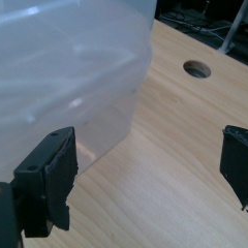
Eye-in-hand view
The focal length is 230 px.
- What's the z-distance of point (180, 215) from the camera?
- It's about 227 millimeters away.
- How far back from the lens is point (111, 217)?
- That's 219 millimeters.
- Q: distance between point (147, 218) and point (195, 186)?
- About 67 millimeters, straight-line.
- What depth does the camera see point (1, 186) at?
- Maybe 65 millimeters.
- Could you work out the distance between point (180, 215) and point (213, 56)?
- They're about 311 millimeters apart.
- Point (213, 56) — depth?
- Its depth is about 416 millimeters.
